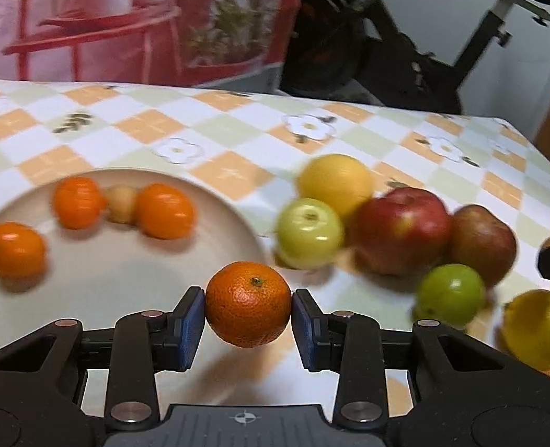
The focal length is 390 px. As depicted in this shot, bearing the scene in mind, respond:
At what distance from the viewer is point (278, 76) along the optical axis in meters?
1.373

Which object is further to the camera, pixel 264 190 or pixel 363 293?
pixel 264 190

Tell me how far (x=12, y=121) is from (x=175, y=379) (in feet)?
1.080

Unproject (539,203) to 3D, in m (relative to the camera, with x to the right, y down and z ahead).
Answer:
(0.331, -0.021, 0.407)

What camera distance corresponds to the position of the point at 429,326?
101mm

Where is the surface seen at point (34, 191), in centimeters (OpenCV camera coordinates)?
(-16.8, -2.1, 23.7)

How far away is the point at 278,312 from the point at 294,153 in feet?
0.832

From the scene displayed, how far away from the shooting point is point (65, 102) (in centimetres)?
38.1

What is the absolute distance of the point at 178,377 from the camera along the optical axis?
0.628ft

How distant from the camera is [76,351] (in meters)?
0.083

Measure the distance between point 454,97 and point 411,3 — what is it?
45.6cm

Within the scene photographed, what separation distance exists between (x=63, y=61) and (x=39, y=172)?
0.553 meters

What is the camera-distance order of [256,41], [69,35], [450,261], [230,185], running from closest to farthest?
[450,261], [230,185], [69,35], [256,41]

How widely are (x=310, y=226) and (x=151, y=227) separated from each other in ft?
0.338

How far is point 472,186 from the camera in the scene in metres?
0.399

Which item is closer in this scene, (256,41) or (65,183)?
(65,183)

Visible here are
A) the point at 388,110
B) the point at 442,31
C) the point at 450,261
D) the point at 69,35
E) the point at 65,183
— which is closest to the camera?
the point at 65,183

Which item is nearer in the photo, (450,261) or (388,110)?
(450,261)

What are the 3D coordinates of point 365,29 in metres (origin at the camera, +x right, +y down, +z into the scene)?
(0.326, -0.669, 1.223)

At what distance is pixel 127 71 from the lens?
33.02 inches

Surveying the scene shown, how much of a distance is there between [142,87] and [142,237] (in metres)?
0.257

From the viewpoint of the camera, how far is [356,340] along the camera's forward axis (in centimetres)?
9.6

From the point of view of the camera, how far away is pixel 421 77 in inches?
44.43
